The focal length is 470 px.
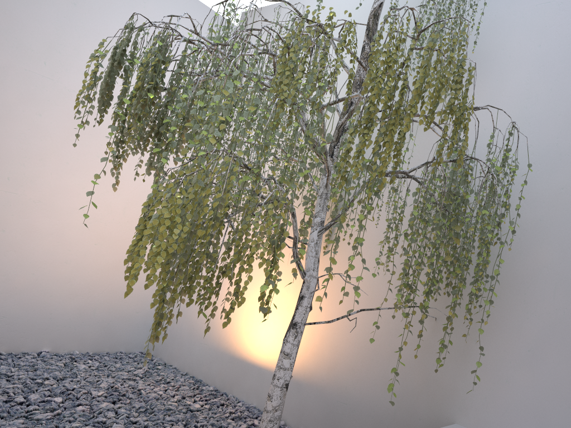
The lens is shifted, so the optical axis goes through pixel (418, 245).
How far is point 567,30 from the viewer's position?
270 centimetres

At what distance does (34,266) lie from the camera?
11.6ft

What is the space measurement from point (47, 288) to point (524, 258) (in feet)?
11.9

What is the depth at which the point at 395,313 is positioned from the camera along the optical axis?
2939mm

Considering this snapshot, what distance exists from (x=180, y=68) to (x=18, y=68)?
212 centimetres

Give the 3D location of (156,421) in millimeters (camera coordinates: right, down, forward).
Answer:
(-1536, 1045, 2794)

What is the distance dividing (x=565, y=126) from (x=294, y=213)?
152 centimetres

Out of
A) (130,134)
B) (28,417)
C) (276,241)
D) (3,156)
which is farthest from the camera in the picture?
(3,156)

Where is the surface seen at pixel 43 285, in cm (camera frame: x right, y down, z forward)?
(-287, 30, 361)

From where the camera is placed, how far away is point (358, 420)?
2923mm

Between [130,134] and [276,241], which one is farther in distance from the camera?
[130,134]

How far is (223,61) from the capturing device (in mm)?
2341

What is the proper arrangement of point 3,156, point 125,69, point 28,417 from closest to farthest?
point 125,69 < point 28,417 < point 3,156

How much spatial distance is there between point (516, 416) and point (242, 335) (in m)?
2.27

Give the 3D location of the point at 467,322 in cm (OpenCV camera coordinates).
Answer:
(29, 44, 266)

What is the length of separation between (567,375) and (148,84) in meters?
2.34

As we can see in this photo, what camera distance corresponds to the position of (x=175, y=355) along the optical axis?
4082mm

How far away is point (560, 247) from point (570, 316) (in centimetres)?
36

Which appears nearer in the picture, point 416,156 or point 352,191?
point 416,156

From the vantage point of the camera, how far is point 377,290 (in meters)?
3.05

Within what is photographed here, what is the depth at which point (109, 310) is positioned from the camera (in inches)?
158

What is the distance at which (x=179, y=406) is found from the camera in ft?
10.3

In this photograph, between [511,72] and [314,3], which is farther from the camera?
[314,3]
